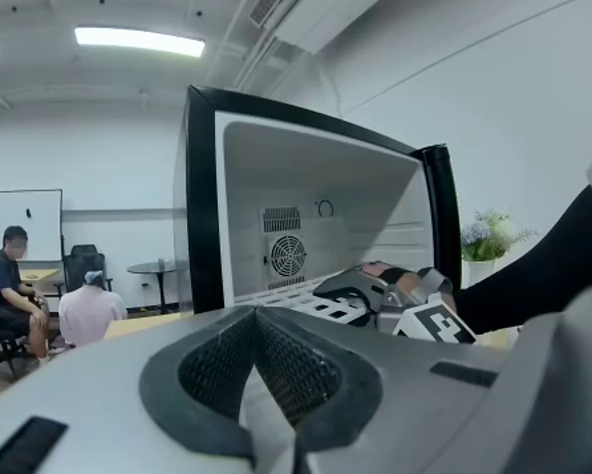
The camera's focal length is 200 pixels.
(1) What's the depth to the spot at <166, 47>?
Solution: 1.04 metres
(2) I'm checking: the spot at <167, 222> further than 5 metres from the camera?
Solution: no
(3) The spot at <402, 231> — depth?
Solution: 0.39 metres
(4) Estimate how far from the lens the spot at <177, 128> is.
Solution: 2.31 metres
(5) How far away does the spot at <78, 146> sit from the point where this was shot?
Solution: 1.48 metres
